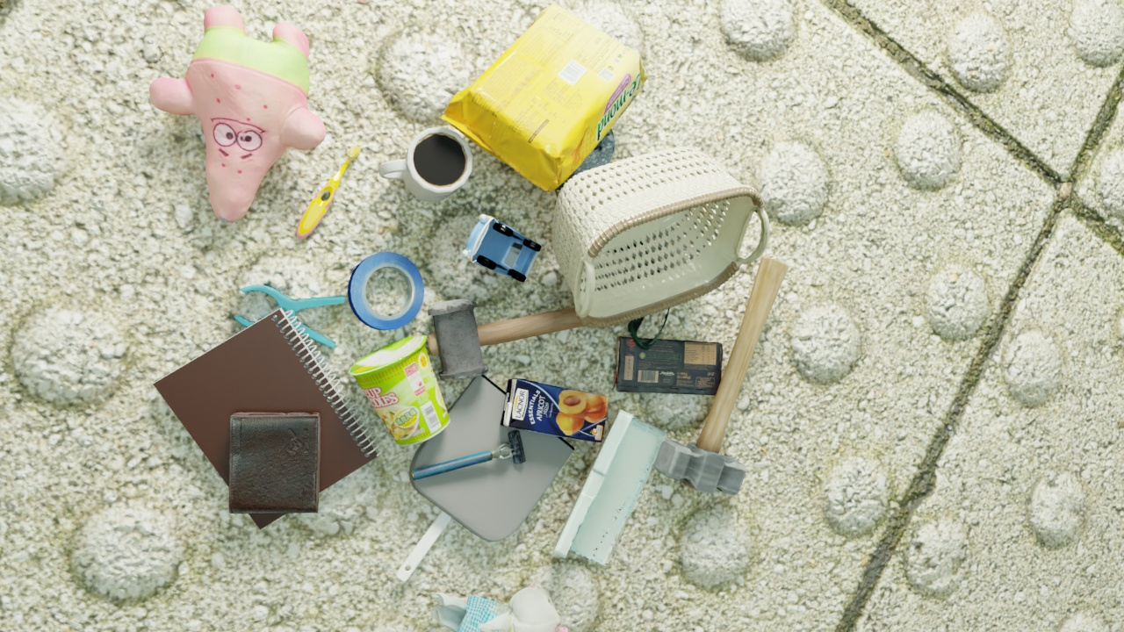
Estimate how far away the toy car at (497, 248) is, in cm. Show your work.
Endpoints: (470, 233), (531, 264)
Real size ≈ 8.2 cm
Apparent size = √((531 − 470)² + (264 − 233)²) = 68 px
Focal length ≈ 810 px
Depth = focal length × real size ÷ apparent size = 810 × 8.2 ÷ 68 = 97.7 cm
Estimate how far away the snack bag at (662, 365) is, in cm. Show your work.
Endpoints: (616, 363), (721, 370)
Real size ≈ 14.1 cm
Apparent size = √((721 − 616)² + (370 − 363)²) = 105 px
Depth = focal length × real size ÷ apparent size = 810 × 14.1 ÷ 105 = 108.8 cm
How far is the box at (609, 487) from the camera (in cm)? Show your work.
Endpoints: (631, 414), (563, 558)
Real size ≈ 20.6 cm
Apparent size = √((631 − 563)² + (558 − 414)²) = 159 px
Depth = focal length × real size ÷ apparent size = 810 × 20.6 ÷ 159 = 104.9 cm
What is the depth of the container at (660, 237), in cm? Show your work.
Endpoints: (558, 263), (759, 194)
Real size ≈ 25.5 cm
Apparent size = √((759 − 558)² + (263 − 194)²) = 213 px
Depth = focal length × real size ÷ apparent size = 810 × 25.5 ÷ 213 = 97.0 cm
